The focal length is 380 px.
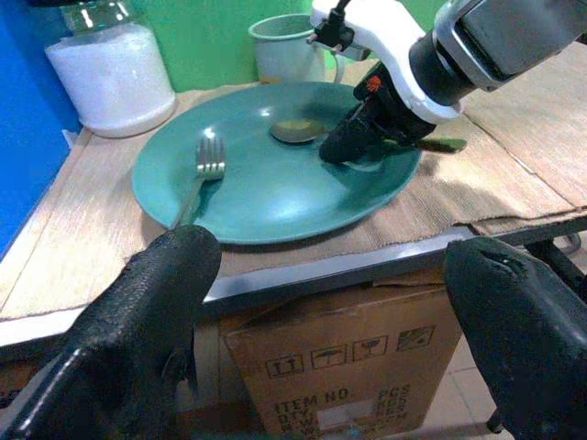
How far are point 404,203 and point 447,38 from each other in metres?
0.121

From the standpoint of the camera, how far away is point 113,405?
0.059 metres

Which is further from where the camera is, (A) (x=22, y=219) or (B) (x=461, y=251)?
(A) (x=22, y=219)

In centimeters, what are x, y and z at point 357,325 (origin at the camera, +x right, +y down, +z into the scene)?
(7.5, 13.1, 46.5)

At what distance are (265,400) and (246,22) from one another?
52.3 centimetres

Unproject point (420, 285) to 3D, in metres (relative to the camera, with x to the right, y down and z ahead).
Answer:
(0.149, 0.078, 0.451)

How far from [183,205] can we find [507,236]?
0.227m

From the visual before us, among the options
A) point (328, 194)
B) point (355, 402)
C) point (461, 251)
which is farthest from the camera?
point (355, 402)

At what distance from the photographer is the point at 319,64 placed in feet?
1.267

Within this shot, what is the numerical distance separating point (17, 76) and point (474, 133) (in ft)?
1.368

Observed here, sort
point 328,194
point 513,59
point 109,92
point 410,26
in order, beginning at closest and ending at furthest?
1. point 513,59
2. point 410,26
3. point 328,194
4. point 109,92

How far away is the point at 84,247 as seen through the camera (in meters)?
0.283

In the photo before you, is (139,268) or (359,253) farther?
(359,253)

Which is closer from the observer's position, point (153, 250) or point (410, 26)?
point (153, 250)

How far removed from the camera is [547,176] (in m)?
0.293

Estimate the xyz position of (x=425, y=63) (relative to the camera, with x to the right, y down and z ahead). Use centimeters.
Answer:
(7.4, -9.1, 21.5)

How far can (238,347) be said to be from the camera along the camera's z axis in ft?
1.487

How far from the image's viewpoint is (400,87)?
0.228m

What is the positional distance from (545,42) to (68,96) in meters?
0.431

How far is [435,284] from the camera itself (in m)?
0.449

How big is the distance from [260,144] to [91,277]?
7.21 inches

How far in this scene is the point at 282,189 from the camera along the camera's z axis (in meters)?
0.307

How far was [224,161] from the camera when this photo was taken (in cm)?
32.9
